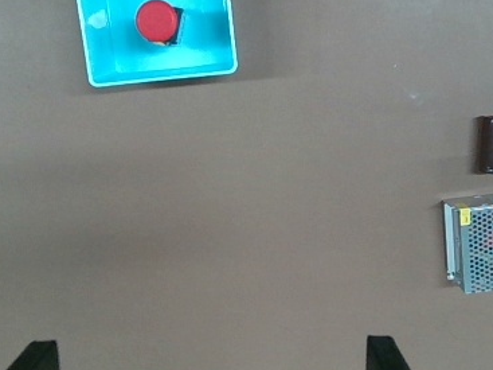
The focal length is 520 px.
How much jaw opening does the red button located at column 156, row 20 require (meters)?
0.040 m
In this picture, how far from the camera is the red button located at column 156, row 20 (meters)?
0.487 m
